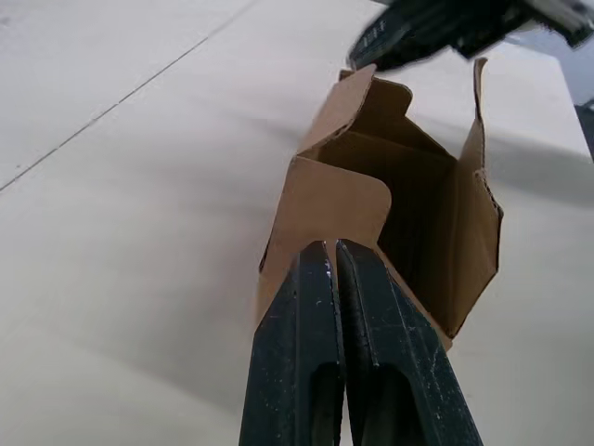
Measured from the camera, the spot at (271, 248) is 4.5 inches away.
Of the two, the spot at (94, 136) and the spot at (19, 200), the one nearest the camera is the spot at (19, 200).
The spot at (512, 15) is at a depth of 6.8 inches.
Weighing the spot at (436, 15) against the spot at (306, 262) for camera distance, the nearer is the spot at (306, 262).
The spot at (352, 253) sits 3.2 inches from the camera.
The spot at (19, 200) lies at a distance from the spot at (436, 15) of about 9.6 inches.
